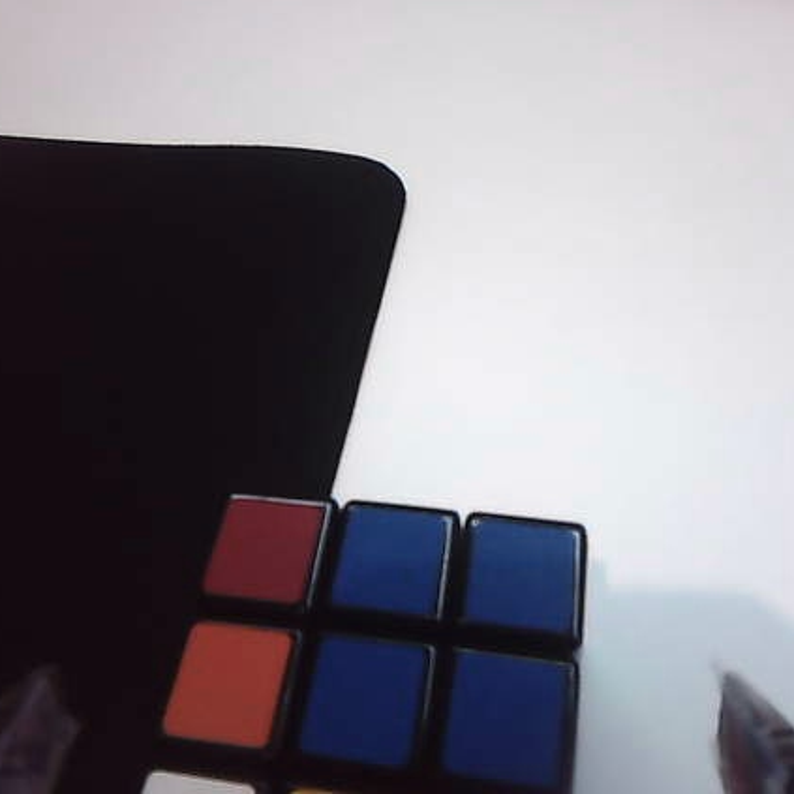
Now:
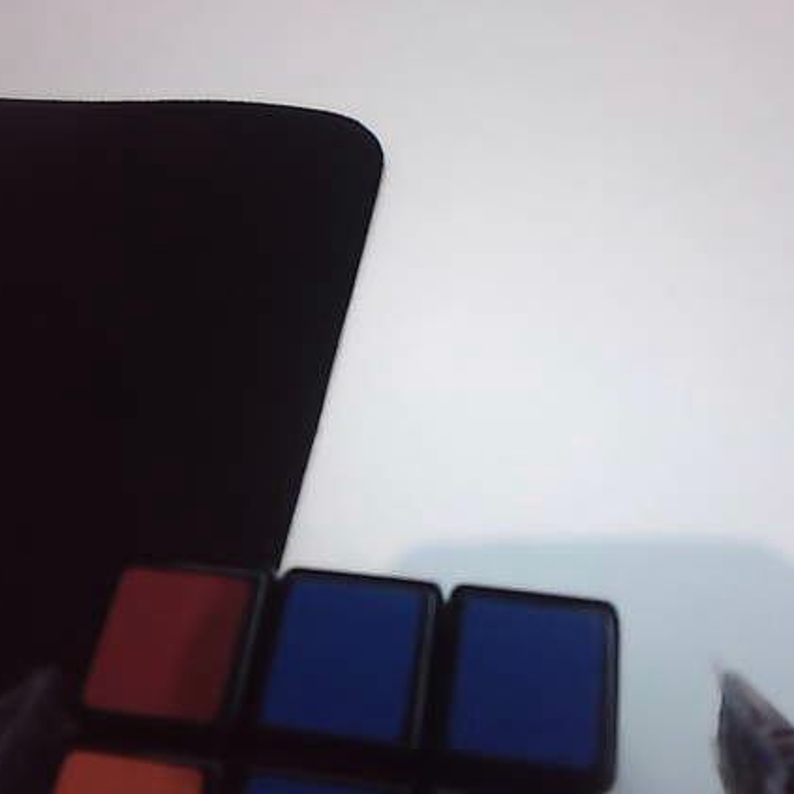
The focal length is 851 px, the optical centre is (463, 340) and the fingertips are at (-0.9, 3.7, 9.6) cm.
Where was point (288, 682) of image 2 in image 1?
[349, 576]
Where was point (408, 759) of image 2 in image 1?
[437, 627]
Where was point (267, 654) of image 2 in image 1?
[334, 557]
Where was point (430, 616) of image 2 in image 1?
[451, 532]
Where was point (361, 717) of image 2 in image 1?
[402, 599]
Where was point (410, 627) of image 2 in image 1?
[436, 540]
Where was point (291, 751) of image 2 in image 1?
[353, 622]
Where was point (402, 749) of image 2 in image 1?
[432, 620]
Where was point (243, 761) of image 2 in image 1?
[318, 629]
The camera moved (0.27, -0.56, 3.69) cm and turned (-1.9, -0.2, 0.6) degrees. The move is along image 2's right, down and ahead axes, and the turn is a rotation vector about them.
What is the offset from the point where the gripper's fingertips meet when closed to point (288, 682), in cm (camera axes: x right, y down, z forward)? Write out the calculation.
In image 1: (349, 576)
Lens distortion: small
Corrected for the turn = (349, 576) rotated by (1.9, 0.2, -0.6) degrees = (355, 547)
Shift in y = 547 - 682 = -135 px
Pixels from centre = 547 - 340 = 207 px
Depth = (focal length × move down - pixels from centre × move ahead) / shift = (851 × (-0.56) - 207 × 3.69) / (-135) = (-476.56 - 763.83) / (-135) = -1240.39 / (-135) = 9.2 cm
Right of the camera = (x - centre x) × depth / focal length = (288 - 463) × 9.2 / 851 = -1.9 cm
Down from the camera = (y - centre y) × depth / focal length = (682 - 340) × 9.2 / 851 = 3.7 cm
Offset = (right, down, depth) - fingertips = (-1.9, 3.7, 9.2) - (-0.9, 3.7, 9.6) = (-1.0, 0.0, -0.4) cm
Between the fingers? yes
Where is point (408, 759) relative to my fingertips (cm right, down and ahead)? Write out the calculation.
In image 1: (437, 627)
Lens distortion: small
Corrected for the turn = (437, 627) rotated by (1.9, 0.2, -0.6) degrees = (443, 596)
Shift in y = 596 - 759 = -163 px
Pixels from centre = 596 - 340 = 256 px
Depth = (focal length × move down - pixels from centre × move ahead) / shift = (851 × (-0.56) - 256 × 3.69) / (-163) = (-476.56 - 944.64) / (-163) = -1421.2 / (-163) = 8.7 cm
Right of the camera = (x - centre x) × depth / focal length = (408 - 463) × 8.7 / 851 = -0.6 cm
Down from the camera = (y - centre y) × depth / focal length = (759 - 340) × 8.7 / 851 = 4.3 cm
Offset = (right, down, depth) - fingertips = (-0.6, 4.3, 8.7) - (-0.9, 3.7, 9.6) = (0.3, 0.6, -0.9) cm
Between the fingers? yes
